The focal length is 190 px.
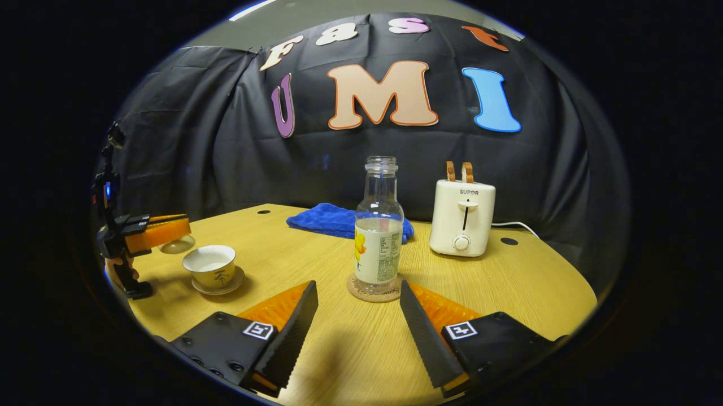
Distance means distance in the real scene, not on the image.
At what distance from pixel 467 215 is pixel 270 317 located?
33.1 cm

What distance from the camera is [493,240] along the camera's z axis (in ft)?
1.247

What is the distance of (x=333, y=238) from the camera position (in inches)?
16.64

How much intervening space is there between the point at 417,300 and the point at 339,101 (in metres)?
0.671

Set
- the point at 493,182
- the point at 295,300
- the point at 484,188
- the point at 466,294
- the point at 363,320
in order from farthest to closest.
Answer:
the point at 493,182 > the point at 484,188 > the point at 466,294 > the point at 363,320 > the point at 295,300

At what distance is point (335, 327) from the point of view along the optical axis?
0.154 m

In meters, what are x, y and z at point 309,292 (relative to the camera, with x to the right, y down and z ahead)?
(-0.040, 0.073, 0.119)

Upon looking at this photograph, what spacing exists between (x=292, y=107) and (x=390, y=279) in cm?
77.3

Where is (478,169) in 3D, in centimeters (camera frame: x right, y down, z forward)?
(35.3, -13.5, 45.9)

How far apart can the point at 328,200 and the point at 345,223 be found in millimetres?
254

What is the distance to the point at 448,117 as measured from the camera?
17.34 inches

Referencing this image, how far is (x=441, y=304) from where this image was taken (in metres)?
0.097

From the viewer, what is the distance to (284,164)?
696 mm

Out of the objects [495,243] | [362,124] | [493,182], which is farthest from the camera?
[362,124]

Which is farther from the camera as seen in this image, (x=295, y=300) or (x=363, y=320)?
(x=363, y=320)

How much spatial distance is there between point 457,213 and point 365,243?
20.1 cm

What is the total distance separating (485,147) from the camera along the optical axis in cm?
42.9

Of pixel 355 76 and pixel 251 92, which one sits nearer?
pixel 355 76

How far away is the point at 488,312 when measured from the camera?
0.493 ft

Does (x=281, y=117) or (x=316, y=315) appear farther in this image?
(x=281, y=117)

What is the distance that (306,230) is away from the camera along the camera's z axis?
1.533ft

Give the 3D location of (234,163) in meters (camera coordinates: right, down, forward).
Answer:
(-0.728, -0.290, 0.797)

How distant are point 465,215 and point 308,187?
57.8 cm
